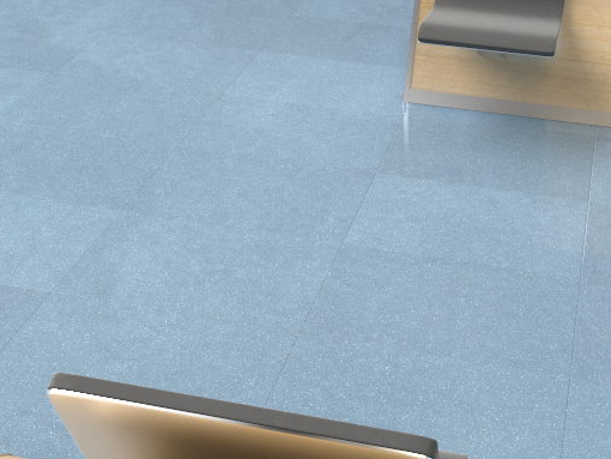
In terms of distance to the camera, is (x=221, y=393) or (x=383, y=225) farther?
(x=383, y=225)

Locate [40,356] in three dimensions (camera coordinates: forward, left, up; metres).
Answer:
(2.83, 0.70, -0.33)

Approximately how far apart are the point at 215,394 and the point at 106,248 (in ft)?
2.63

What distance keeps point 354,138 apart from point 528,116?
73 centimetres

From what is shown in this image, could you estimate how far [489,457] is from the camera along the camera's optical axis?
2.49 meters

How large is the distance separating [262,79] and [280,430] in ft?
10.9

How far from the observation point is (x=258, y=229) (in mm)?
3399

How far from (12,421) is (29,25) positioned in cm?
279

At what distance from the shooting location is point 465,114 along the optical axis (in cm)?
417

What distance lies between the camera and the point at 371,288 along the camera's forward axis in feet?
10.2

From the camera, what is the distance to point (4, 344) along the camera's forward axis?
2.88 meters

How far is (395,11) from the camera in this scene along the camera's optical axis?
17.1 feet

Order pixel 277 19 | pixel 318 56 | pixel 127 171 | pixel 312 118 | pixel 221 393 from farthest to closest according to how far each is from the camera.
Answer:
pixel 277 19 > pixel 318 56 > pixel 312 118 > pixel 127 171 > pixel 221 393

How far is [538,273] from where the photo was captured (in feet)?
10.4

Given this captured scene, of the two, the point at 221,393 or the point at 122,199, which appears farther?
the point at 122,199

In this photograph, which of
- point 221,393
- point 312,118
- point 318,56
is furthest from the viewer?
point 318,56

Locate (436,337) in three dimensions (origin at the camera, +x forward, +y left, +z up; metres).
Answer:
(2.90, -0.36, -0.30)

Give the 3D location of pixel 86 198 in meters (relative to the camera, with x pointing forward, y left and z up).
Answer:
(3.57, 0.72, 0.10)

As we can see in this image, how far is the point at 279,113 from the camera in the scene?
4162 millimetres

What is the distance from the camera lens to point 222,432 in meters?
1.29

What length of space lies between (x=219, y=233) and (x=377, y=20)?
2066 millimetres

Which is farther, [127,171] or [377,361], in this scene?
[127,171]

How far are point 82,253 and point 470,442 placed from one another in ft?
4.52
